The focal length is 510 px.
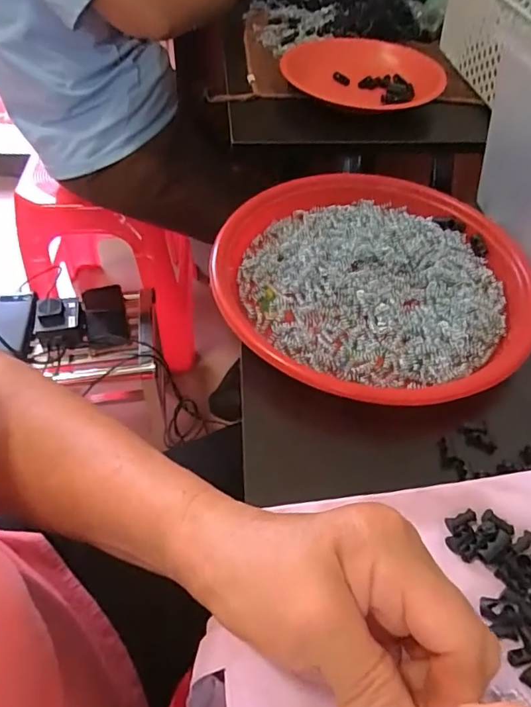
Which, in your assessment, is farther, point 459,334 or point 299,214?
point 299,214

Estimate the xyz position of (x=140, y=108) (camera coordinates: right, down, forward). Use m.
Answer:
(-0.204, -0.402, 0.809)

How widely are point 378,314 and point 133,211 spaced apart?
664 mm

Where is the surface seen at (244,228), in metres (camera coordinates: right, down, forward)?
(-0.017, -0.105, 0.417)

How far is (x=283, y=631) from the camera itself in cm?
19.0

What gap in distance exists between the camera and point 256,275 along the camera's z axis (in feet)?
1.284

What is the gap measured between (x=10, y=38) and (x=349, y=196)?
0.592 metres

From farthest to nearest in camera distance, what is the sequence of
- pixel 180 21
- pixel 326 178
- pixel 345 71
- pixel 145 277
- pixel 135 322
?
pixel 145 277 → pixel 135 322 → pixel 180 21 → pixel 345 71 → pixel 326 178

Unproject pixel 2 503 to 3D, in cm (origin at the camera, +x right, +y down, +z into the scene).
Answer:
(-14.5, 8.2, 28.7)

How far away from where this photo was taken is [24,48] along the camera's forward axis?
70.8 cm

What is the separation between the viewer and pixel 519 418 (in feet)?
1.092

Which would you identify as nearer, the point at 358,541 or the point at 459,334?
the point at 358,541

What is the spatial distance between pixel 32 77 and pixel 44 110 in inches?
1.98

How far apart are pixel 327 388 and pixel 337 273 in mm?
111

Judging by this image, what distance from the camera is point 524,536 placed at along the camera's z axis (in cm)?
27.7

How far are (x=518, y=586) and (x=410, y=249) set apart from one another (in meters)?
0.247

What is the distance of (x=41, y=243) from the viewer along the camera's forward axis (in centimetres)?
101.0

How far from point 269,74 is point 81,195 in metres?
0.423

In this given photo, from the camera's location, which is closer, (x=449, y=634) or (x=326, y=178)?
(x=449, y=634)

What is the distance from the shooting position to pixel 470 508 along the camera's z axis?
0.931 ft

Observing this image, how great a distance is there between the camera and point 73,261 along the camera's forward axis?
4.727ft

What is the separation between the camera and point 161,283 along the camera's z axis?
1.143 metres

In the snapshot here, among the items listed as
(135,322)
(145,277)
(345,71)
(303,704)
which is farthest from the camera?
(145,277)
